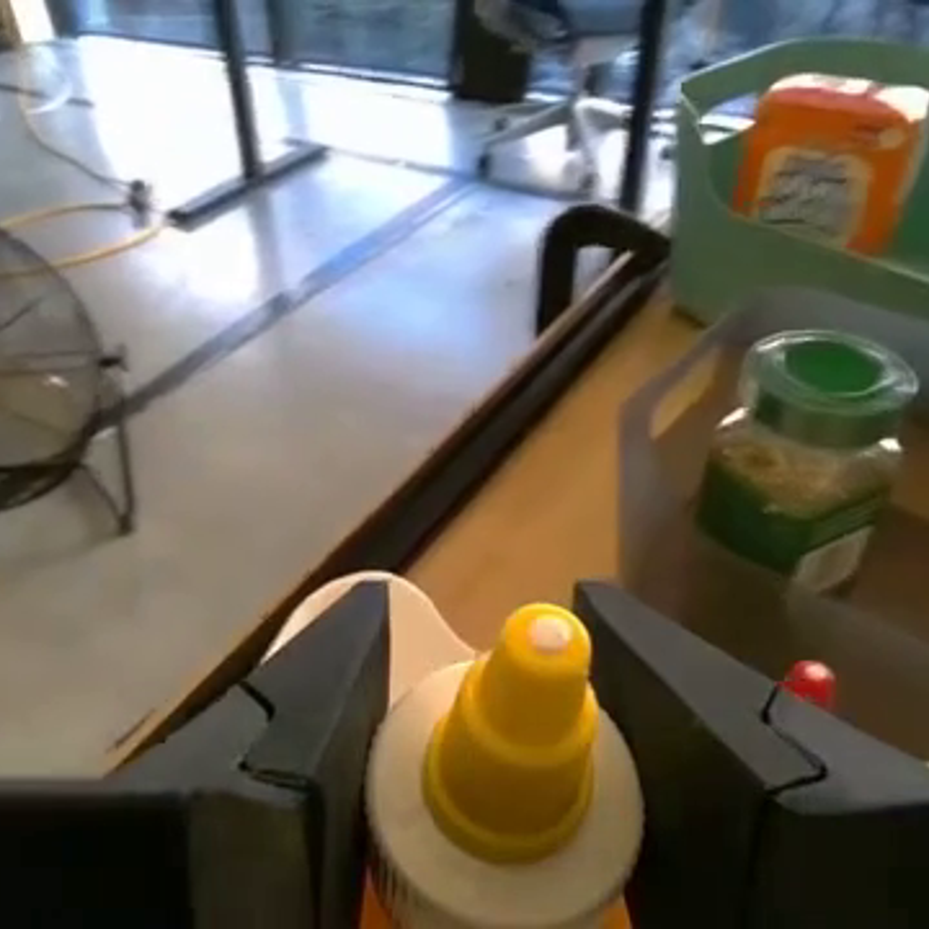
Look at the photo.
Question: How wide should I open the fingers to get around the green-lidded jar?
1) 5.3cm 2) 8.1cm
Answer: 1

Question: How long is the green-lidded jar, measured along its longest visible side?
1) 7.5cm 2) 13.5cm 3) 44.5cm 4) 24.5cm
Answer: 1

